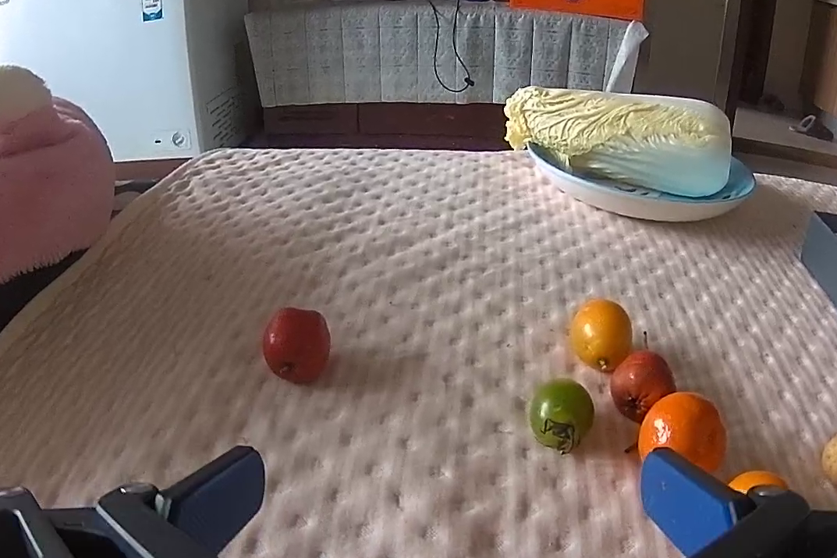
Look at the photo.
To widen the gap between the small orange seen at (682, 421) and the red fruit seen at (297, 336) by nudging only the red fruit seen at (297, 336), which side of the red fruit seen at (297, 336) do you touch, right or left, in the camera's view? Right
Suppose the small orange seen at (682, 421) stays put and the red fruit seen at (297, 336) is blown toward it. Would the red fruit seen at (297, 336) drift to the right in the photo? Yes
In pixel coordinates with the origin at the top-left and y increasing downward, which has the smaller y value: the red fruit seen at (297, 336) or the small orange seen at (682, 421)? The red fruit
